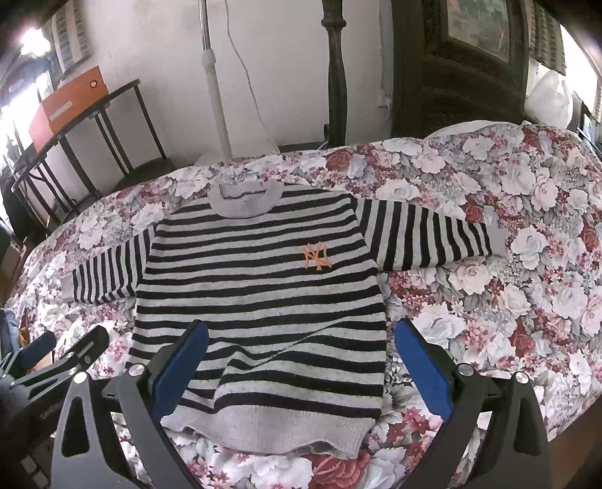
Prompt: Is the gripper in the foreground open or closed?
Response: The gripper is open.

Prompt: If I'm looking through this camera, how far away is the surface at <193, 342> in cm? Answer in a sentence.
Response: The distance between the lens and the surface at <193, 342> is 9 cm.

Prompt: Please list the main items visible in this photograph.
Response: Striped garment, floral fabric, chair, orange box, poles, gripper

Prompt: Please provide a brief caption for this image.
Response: Striped knit top spread on floral fabric

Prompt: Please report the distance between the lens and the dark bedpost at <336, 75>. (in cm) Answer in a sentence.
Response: The dark bedpost at <336, 75> is at a depth of 46 cm.

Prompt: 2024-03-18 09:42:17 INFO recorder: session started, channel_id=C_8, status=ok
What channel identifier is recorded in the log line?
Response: The recorded channel identifier is C_8.

